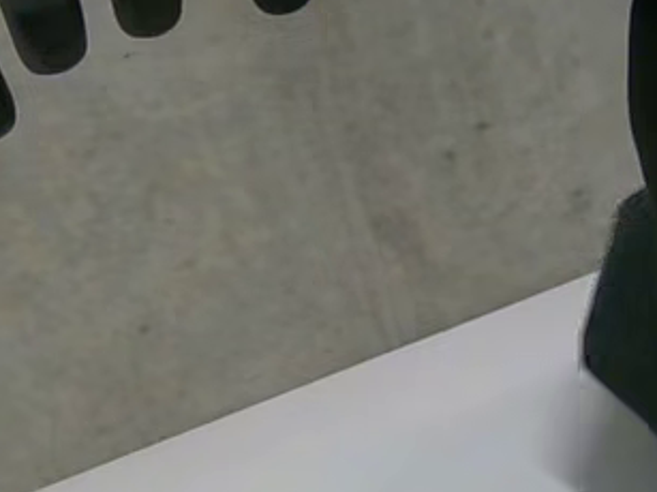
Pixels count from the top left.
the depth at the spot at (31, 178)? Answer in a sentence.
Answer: The distance from the camera to the spot at (31, 178) is 68.2 cm.
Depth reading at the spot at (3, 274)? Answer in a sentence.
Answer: The spot at (3, 274) lies at roughly 68.5 cm from the camera.
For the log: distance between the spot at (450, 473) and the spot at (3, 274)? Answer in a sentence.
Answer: The direct distance between the spot at (450, 473) and the spot at (3, 274) works out to 39.9 cm.
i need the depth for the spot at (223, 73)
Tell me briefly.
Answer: The spot at (223, 73) is at a depth of 71.2 cm.
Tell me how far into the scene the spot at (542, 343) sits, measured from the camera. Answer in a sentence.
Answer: The spot at (542, 343) has a depth from the camera of 68.7 cm.
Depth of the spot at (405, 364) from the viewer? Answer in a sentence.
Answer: The spot at (405, 364) has a depth from the camera of 73.5 cm.
